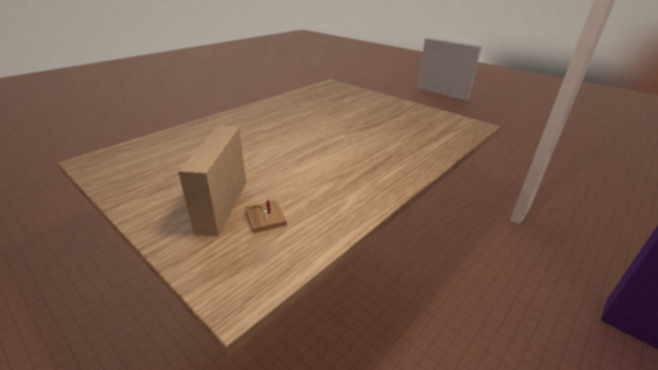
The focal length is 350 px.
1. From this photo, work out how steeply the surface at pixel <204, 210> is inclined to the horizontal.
90°.
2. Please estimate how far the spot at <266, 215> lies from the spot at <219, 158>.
6.4 inches.
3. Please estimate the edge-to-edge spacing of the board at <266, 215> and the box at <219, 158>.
1.3 inches.
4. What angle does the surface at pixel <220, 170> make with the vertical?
0°.
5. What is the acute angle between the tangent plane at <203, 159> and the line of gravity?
90°.
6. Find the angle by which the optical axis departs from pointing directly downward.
57°.
